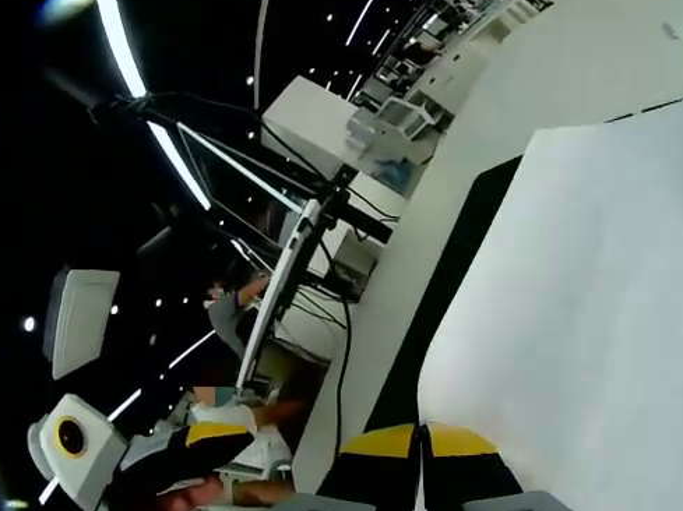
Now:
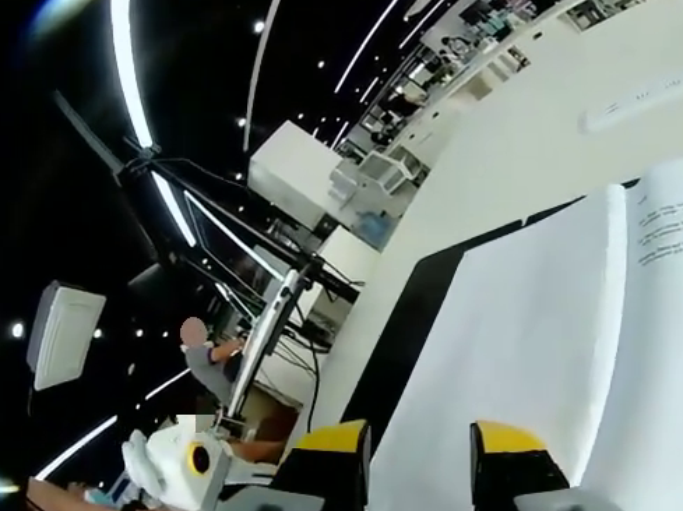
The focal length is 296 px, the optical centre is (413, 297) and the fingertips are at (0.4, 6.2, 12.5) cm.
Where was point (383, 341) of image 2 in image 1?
[439, 271]
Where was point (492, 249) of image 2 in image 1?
[577, 141]
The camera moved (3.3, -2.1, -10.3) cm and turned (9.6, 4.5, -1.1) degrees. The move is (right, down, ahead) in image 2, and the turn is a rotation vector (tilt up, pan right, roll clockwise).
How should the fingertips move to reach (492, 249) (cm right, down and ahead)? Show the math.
In image 1: (577, 141)
Lens distortion: too large to triangulate
Depth ≈ 26.9 cm
Right of the camera ≈ 7.4 cm
Down from the camera ≈ -4.6 cm
Offset = (right, down, depth) - fingertips = (7.4, -4.6, 26.9) - (0.4, 6.2, 12.5) = (7.0, -10.8, 14.4) cm
Between the fingers? no
